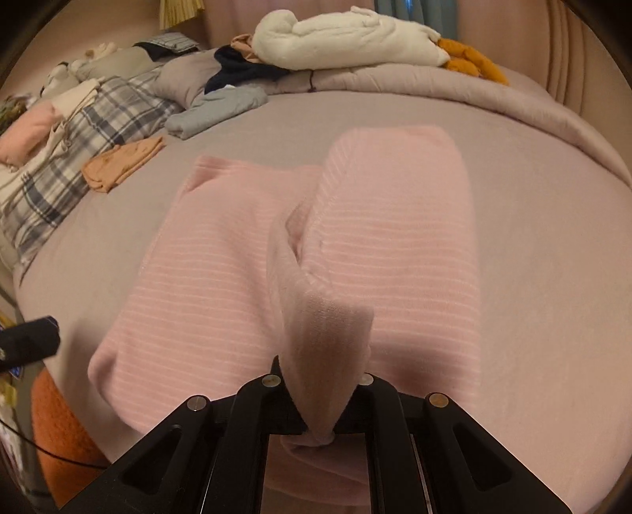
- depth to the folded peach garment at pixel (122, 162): 38.2 centimetres.
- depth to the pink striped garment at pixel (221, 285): 13.3 centimetres.
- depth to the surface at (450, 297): 10.6 centimetres.
